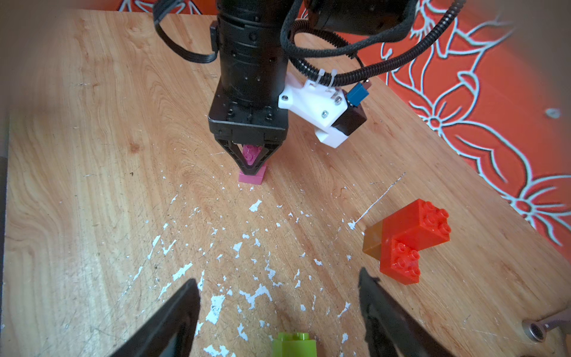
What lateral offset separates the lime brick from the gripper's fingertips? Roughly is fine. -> Right 13 mm.
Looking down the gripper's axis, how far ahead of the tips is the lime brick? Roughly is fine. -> 33 mm.
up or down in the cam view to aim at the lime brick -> Down.
